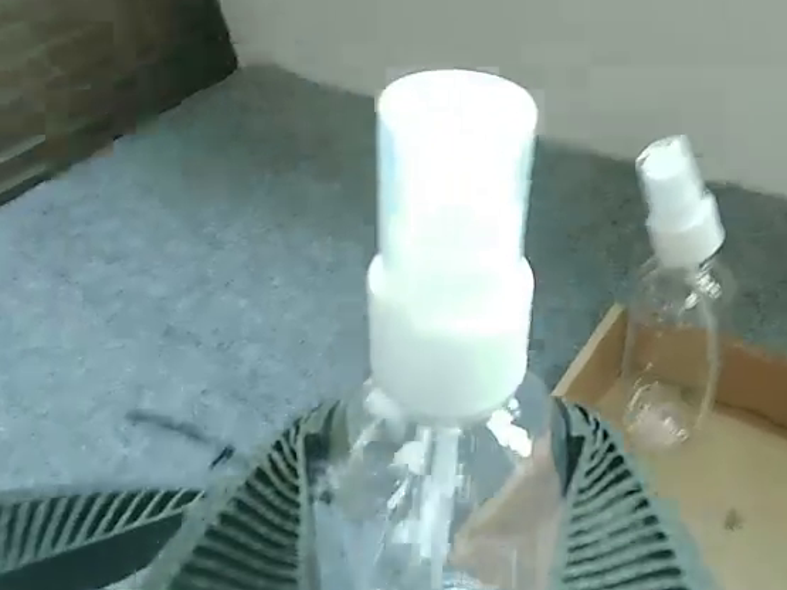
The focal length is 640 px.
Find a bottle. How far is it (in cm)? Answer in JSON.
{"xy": [682, 287], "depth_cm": 24.0}
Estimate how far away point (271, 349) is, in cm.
37.7
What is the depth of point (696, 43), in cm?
38.2
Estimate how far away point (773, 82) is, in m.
0.371
